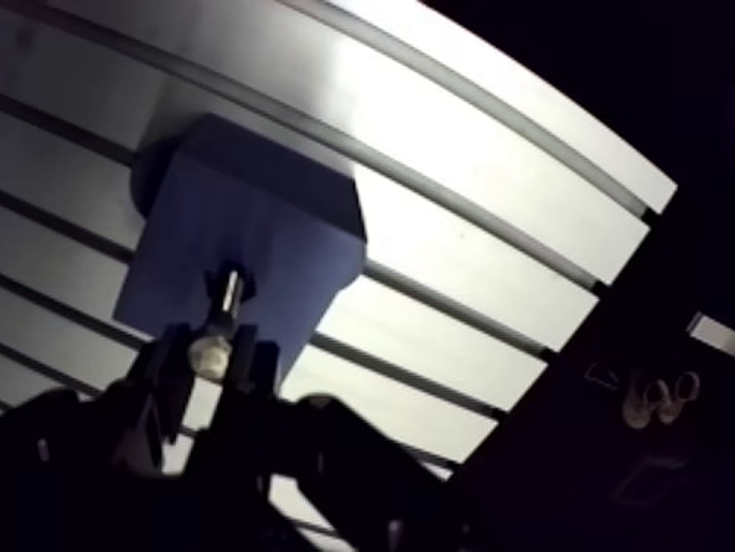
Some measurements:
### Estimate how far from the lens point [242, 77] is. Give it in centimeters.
Approx. 23 centimetres.

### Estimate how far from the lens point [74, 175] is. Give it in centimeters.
Approx. 24 centimetres.

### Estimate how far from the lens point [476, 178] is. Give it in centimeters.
Approx. 26 centimetres.

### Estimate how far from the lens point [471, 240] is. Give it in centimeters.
Approx. 28 centimetres.

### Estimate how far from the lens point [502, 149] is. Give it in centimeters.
Approx. 26 centimetres.

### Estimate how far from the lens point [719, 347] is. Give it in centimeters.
Approx. 157 centimetres.

